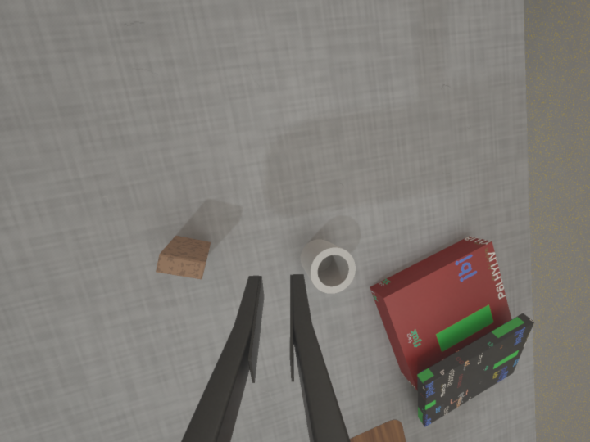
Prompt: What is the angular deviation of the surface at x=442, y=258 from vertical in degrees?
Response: ~0 degrees

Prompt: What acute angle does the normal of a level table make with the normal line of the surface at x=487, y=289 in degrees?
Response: ~0 degrees

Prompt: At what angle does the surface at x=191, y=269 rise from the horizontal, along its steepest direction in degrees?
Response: ~0 degrees

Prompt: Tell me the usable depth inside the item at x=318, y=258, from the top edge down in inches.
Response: ~1 inch

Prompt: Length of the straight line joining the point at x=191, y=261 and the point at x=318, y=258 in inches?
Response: ~3 inches

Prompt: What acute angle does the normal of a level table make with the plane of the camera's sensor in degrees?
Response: ~75 degrees

